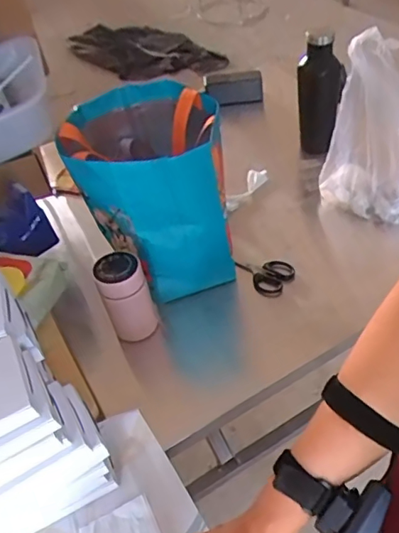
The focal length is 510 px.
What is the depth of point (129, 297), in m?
0.69
